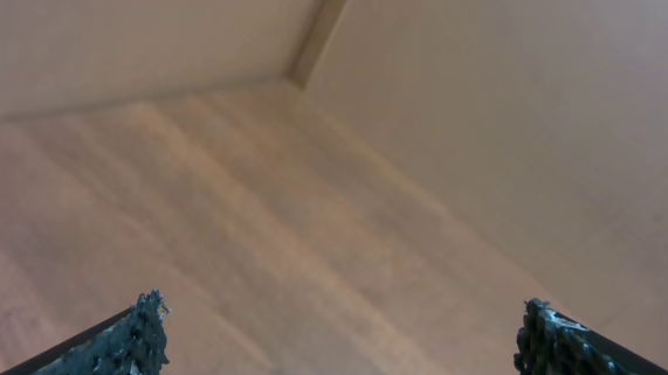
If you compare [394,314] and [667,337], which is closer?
[394,314]

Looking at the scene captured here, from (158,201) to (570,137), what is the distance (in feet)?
2.240

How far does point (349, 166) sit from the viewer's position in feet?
2.541

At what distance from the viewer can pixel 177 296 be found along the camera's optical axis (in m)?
0.422

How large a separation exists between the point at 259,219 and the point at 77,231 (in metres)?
0.219

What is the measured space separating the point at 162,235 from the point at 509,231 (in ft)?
2.123

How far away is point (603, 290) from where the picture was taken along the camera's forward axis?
0.706 meters

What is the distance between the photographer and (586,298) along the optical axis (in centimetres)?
72.7

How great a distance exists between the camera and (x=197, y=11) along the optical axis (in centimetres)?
62.7

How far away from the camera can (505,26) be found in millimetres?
669

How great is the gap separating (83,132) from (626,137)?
0.847 metres

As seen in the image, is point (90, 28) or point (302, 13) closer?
point (90, 28)

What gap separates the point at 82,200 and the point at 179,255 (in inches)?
5.20

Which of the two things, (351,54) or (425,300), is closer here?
(425,300)

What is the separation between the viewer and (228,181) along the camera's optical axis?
591 millimetres

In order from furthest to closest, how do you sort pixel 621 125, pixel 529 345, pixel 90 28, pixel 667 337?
pixel 667 337
pixel 621 125
pixel 90 28
pixel 529 345

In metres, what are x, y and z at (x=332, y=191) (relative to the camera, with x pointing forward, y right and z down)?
(0.689, -0.001, 0.006)

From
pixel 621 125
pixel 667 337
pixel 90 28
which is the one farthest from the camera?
pixel 667 337

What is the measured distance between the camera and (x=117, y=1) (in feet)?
1.697

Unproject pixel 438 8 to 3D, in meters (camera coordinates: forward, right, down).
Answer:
(0.719, 0.200, -0.342)

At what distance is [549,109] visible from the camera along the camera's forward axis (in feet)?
2.199

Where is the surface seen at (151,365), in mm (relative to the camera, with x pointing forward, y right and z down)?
(92, -44, 43)

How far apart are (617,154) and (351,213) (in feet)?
1.546
